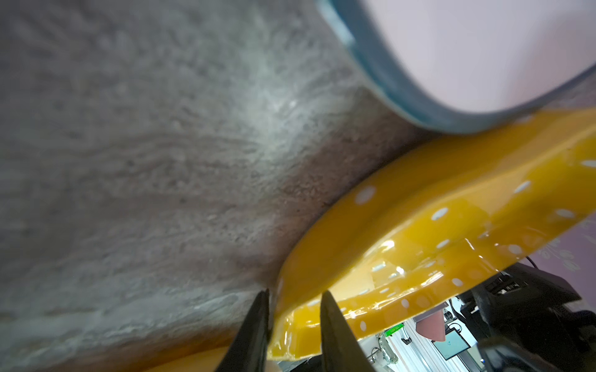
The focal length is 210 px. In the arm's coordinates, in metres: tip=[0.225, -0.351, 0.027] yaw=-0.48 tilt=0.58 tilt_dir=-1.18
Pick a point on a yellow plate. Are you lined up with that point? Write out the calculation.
Yellow plate: at (371, 238)
Going straight down, the gripper lands at: (280, 270)
Gap right in the image ≈ 0.024 m
Gap up in the image ≈ 0.045 m
Image right, in the arm's axes = (cos(yaw), sin(yaw)) = (cos(-0.48), sin(-0.48)) = (0.887, -0.462)
Image up, in the arm's axes = (-sin(yaw), cos(yaw)) = (0.462, 0.887)
Move = gap right × image right + gap up × image up = 0.024 × (0.887, -0.462) + 0.045 × (0.462, 0.887) = (0.042, 0.029) m
Target = tip + move = (0.225, -0.351) + (0.042, 0.029) = (0.267, -0.322) m
Length of the move = √(0.042² + 0.029²) = 0.051 m
Lined up (within 0.02 m)? 0.051 ≥ 0.02, so no
